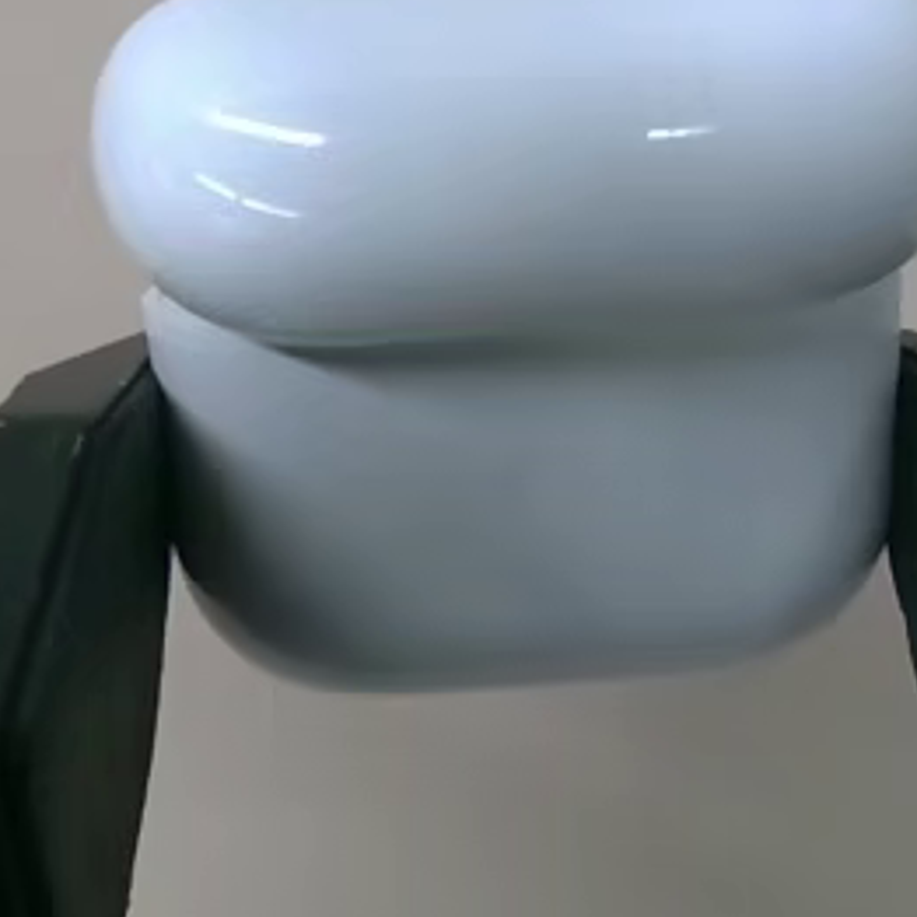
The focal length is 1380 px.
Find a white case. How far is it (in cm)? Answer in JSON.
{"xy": [537, 302], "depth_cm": 7.7}
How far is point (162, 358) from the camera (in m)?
0.087
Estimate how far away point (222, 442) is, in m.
0.086
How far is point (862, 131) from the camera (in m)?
0.074
